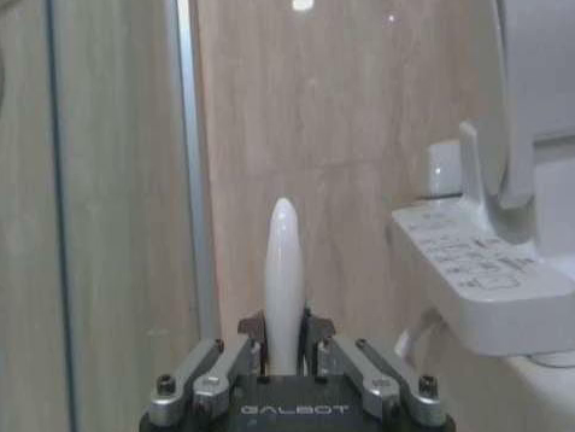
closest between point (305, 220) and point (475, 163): Point (475, 163)
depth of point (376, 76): 75.8cm
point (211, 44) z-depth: 79.3cm
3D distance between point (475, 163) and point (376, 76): 34.5cm
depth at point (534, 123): 37.3cm
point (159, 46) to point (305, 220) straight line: 36.9cm
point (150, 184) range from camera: 68.6cm
